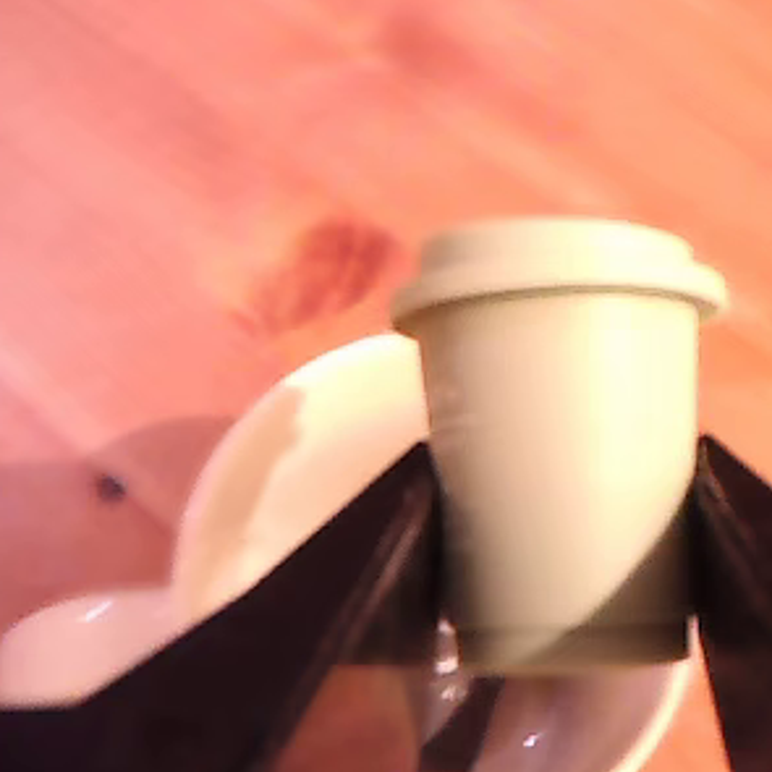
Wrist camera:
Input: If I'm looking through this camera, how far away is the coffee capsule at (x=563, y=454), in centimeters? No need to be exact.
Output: Depth: 11 centimeters.
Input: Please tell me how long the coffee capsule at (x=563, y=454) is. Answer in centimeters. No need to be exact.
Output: Probably 4 centimeters.
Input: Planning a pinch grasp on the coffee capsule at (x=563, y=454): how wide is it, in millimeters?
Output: 27 millimeters or so.
